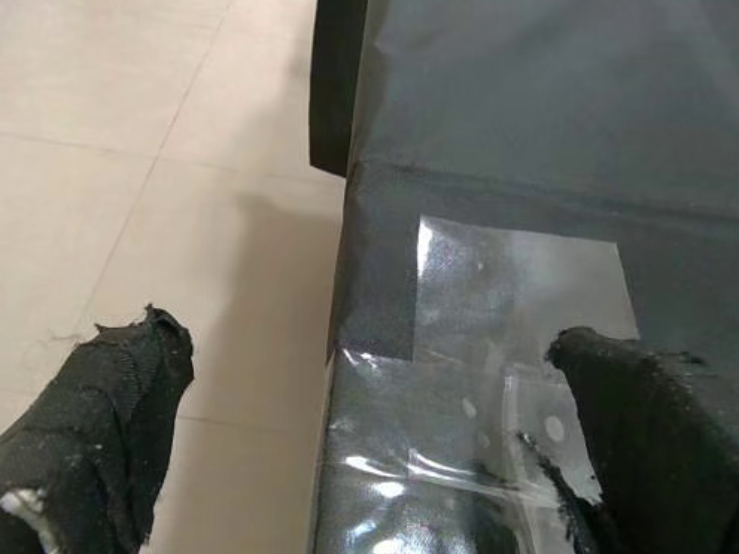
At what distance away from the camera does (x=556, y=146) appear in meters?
0.228

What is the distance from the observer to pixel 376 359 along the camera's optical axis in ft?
0.506

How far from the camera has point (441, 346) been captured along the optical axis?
0.520ft

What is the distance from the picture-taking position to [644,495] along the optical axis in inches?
3.22

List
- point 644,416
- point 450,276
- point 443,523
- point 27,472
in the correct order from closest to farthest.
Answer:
point 27,472, point 644,416, point 443,523, point 450,276

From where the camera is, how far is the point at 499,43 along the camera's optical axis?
0.274 m

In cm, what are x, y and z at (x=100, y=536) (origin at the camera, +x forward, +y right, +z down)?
(6.8, -3.1, 3.0)

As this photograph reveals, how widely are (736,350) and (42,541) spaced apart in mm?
176

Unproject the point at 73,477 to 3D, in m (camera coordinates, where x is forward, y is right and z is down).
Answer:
(0.063, -0.031, 0.021)

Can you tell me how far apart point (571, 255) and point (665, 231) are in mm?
38

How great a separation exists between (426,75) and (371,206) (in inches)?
3.35

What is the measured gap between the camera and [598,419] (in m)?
0.095

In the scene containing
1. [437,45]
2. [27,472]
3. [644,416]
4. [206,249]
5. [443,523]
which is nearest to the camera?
[27,472]

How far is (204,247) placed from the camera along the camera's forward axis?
39.18 inches

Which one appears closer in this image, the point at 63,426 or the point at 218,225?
the point at 63,426

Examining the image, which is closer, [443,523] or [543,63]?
[443,523]

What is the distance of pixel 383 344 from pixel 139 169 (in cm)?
103.6

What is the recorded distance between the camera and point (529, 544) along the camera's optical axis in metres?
0.122

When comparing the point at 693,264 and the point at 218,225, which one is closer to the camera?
the point at 693,264

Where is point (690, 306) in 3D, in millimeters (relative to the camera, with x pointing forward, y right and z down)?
(182, 94, 9)

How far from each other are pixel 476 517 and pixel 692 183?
15.9 cm

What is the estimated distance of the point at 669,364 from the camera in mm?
82
